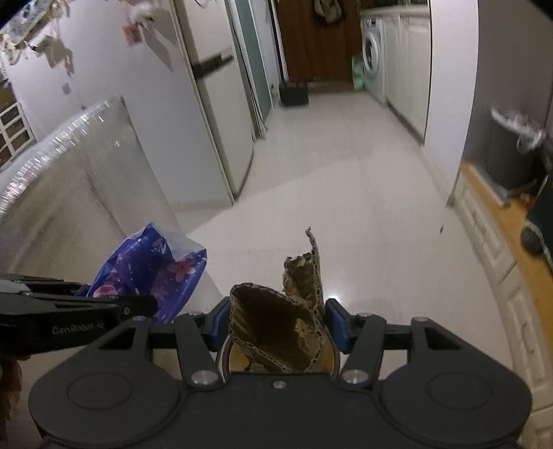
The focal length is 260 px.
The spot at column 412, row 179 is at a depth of 119.2 centimeters.
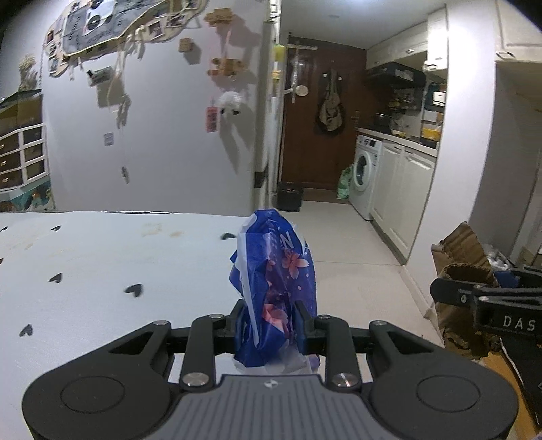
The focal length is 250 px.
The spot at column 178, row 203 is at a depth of 103.8 centimeters.
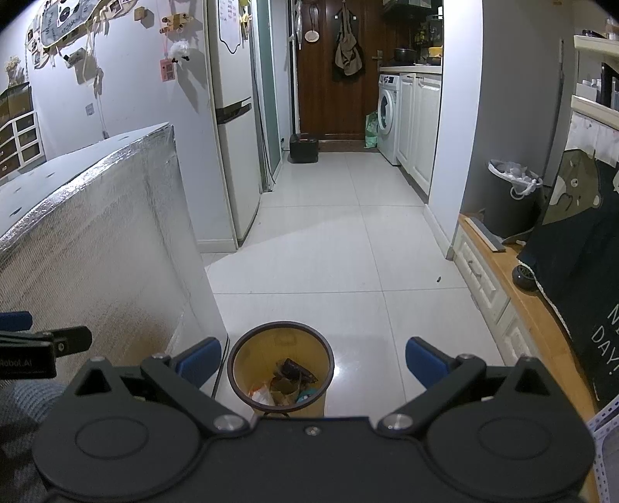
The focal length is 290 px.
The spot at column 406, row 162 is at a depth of 200.9 centimeters.
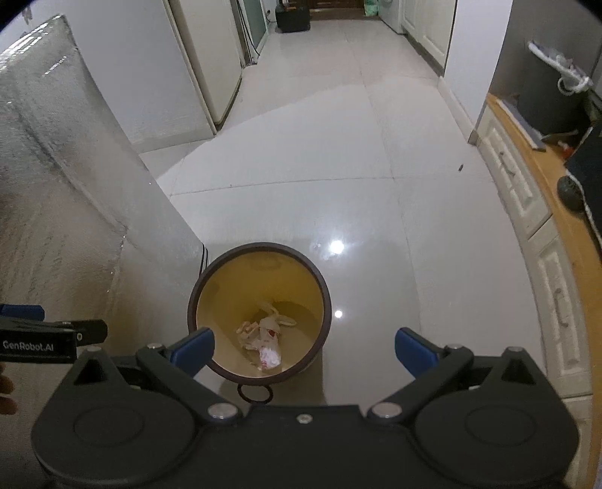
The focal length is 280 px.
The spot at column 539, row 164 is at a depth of 55.0 centimeters.
